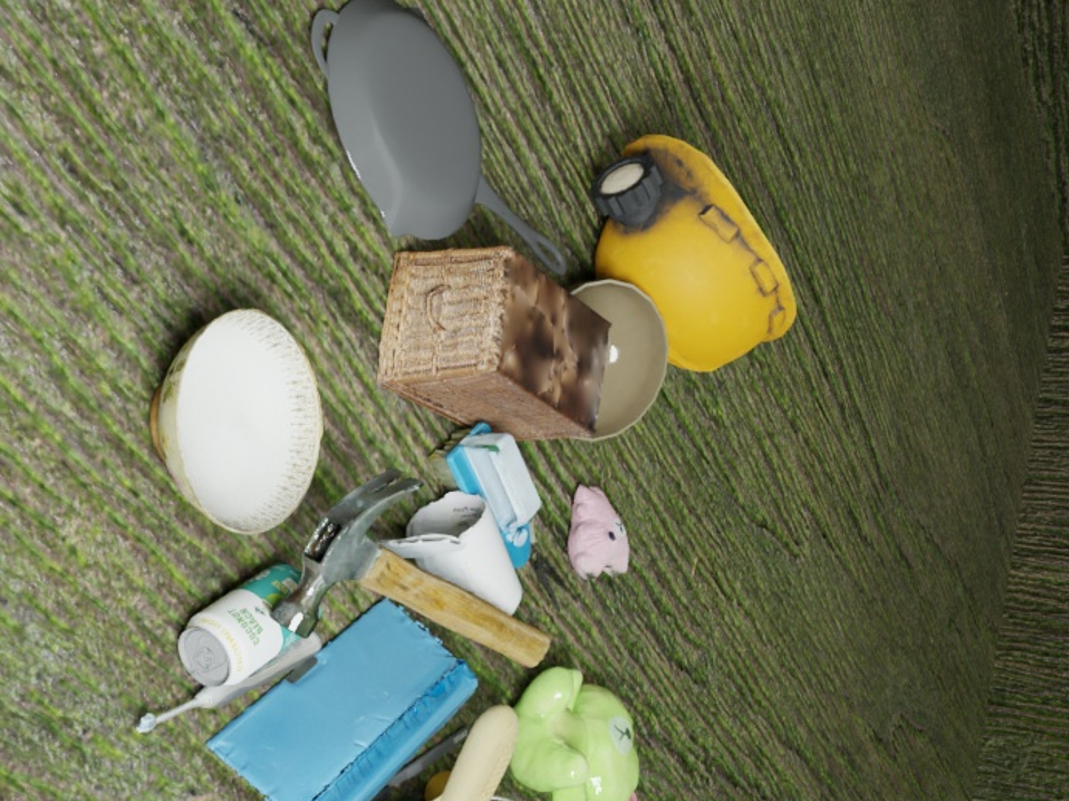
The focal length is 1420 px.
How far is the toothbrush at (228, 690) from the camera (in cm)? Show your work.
Edge pixels: (137, 732), (322, 642)
Real span parallel to the image plane ≈ 14.4 cm
Span in pixels = √((322 − 137)² + (732 − 642)²) = 206 px
Depth = focal length × real span / span in pixels = 1420 × 14.4 / 206 = 99.3 cm
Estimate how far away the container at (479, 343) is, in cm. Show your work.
Edge pixels: (380, 343), (609, 343)
Real span parallel to the image plane ≈ 19.2 cm
Span in pixels = 609 − 380 = 229 px
Depth = focal length × real span / span in pixels = 1420 × 19.2 / 229 = 119.1 cm
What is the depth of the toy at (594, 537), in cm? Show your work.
Edge pixels: (591, 486), (591, 577)
Real span parallel to the image plane ≈ 9.1 cm
Span in pixels = 577 − 486 = 91 px
Depth = focal length × real span / span in pixels = 1420 × 9.1 / 91 = 142.0 cm
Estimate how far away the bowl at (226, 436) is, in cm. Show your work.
Edge pixels: (239, 308), (240, 534)
Real span parallel to the image plane ≈ 15.0 cm
Span in pixels = √((240 − 239)² + (534 − 308)²) = 226 px
Depth = focal length × real span / span in pixels = 1420 × 15.0 / 226 = 94.2 cm
